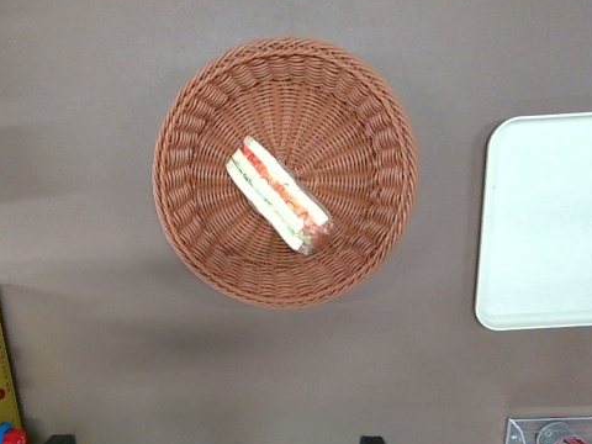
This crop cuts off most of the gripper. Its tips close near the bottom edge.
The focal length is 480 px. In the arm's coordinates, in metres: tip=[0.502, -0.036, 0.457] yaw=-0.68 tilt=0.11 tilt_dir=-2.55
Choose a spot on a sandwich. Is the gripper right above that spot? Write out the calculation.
Sandwich: pixel (280, 195)
Going straight down, the gripper lands at: (257, 235)
Offset right in the image: about 0.027 m
Offset up in the image: about 0.055 m
Image right, in the arm's axes = (cos(yaw), sin(yaw)) = (cos(-0.68), sin(-0.68)) = (0.778, -0.629)
Image up, in the arm's axes = (-sin(yaw), cos(yaw)) = (0.629, 0.778)
Move = offset right * image right + offset up * image up = 0.027 * (0.778, -0.629) + 0.055 * (0.629, 0.778) = (0.056, 0.026) m
Target = tip + move = (0.502, -0.036) + (0.056, 0.026) = (0.558, -0.010) m
Distance to move = sqrt(0.056^2 + 0.026^2) = 0.062 m
Lined up (within 0.02 m)? 0.062 >= 0.02, so no
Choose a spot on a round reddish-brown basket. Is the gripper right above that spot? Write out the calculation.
Round reddish-brown basket: pixel (194, 222)
Going straight down, the gripper lands at: (257, 235)
Offset right in the image: about -0.075 m
Offset up in the image: about 0.018 m
Image right, in the arm's axes = (cos(yaw), sin(yaw)) = (cos(-0.68), sin(-0.68)) = (0.778, -0.629)
Image up, in the arm's axes = (-sin(yaw), cos(yaw)) = (0.629, 0.778)
Move = offset right * image right + offset up * image up = -0.075 * (0.778, -0.629) + 0.018 * (0.629, 0.778) = (-0.047, 0.061) m
Target = tip + move = (0.502, -0.036) + (-0.047, 0.061) = (0.455, 0.025) m
Distance to move = sqrt((-0.047)^2 + 0.061^2) = 0.077 m
Lined up (within 0.02 m)? 0.077 >= 0.02, so no
